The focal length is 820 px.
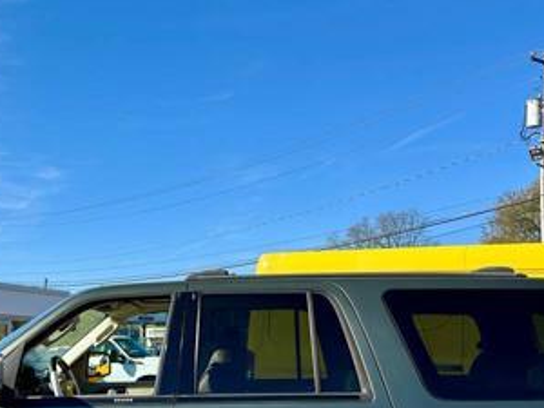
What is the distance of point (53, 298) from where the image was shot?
2987 centimetres

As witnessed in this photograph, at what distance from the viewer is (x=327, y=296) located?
4551 mm

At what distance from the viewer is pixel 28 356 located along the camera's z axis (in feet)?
14.4

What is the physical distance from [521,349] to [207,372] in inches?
67.1

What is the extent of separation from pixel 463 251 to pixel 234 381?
4.64 metres

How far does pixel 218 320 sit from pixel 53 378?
1.01 metres

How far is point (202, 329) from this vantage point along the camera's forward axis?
4.45 m

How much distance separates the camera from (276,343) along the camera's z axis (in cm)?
449

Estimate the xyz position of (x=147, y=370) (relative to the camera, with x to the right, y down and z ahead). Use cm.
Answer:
(-73, 99, 474)

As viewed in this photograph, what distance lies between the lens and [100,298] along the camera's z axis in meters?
4.57

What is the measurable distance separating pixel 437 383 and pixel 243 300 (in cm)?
113

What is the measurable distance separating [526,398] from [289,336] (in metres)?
1.27

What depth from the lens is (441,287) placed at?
15.3 feet

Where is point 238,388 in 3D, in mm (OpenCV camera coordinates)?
(-177, 980, 4269)

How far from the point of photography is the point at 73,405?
4.15m

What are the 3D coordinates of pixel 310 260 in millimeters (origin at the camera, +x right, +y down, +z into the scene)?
(398, 595, 8576)

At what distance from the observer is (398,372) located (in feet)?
14.1

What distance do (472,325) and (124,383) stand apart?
202 cm
